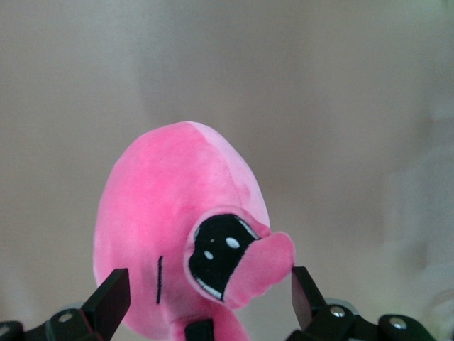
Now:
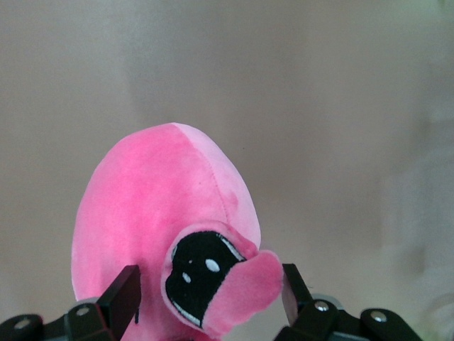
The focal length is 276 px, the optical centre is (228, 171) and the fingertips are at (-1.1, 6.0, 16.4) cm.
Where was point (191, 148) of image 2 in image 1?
[206, 143]
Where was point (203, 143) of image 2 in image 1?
[217, 139]
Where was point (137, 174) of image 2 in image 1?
[158, 167]
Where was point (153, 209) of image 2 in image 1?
[174, 197]
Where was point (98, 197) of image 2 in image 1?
[121, 188]
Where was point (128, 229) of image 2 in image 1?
[150, 216]
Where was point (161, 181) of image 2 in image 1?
[180, 172]
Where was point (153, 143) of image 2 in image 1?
[171, 139]
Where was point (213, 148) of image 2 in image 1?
[225, 143]
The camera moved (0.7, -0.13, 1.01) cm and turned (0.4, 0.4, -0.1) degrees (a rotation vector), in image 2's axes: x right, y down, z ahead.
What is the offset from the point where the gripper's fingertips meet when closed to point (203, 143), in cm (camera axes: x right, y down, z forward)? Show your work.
In image 1: (217, 139)
Lens distortion: small
Corrected for the turn = (217, 139) rotated by (-0.4, -0.4, 0.1) degrees = (215, 141)
Disparity in x = 215 - 203 = 12 px
Pixels from centre = 215 - 228 = -13 px
Depth = (focal length · move right - pixels from centre · move ahead) / disparity = (276 · 0.7 - (-13) · 1.01) / 12 = (193.2 - (-13.13)) / 12 = 206.33 / 12 = 17.2 cm
Right of the camera = (x - centre x) · depth / focal length = (203 - 228) · 17.2 / 276 = -1.6 cm
Down from the camera = (y - centre y) · depth / focal length = (143 - 171) · 17.2 / 276 = -1.7 cm
From the fingertips = (right, down, depth) - fingertips = (-1.6, -1.7, 17.2) - (-1.1, 6.0, 16.4) = (-0.5, -7.7, 0.8) cm
If I closed now, would that point be between the fingertips? no
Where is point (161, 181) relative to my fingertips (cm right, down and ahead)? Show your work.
In image 1: (180, 172)
Lens distortion: small
Corrected for the turn = (180, 172) rotated by (-0.4, -0.4, 0.1) degrees = (178, 174)
Disparity in x = 178 - 161 = 17 px
Pixels from centre = 178 - 228 = -50 px
Depth = (focal length · move right - pixels from centre · move ahead) / disparity = (276 · 0.7 - (-50) · 1.01) / 17 = (193.2 - (-50.5)) / 17 = 243.7 / 17 = 14.3 cm
Right of the camera = (x - centre x) · depth / focal length = (161 - 228) · 14.3 / 276 = -3.5 cm
Down from the camera = (y - centre y) · depth / focal length = (181 - 171) · 14.3 / 276 = 0.5 cm
From the fingertips = (right, down, depth) - fingertips = (-3.5, 0.5, 14.3) - (-1.1, 6.0, 16.4) = (-2.4, -5.5, -2.1) cm
If I closed now, would that point be between the fingertips? no
